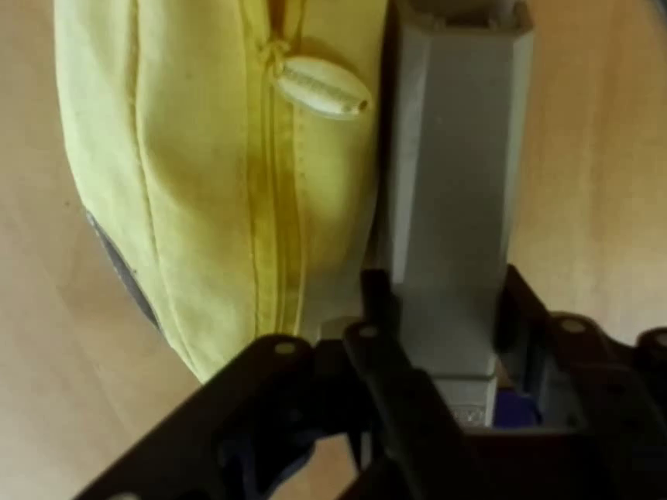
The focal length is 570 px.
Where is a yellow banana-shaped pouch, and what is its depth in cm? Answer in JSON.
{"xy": [202, 152], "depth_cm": 13.4}
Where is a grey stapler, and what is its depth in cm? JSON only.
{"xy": [459, 183], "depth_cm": 13.8}
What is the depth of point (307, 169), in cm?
14.2
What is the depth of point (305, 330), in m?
0.169
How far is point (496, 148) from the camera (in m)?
0.135
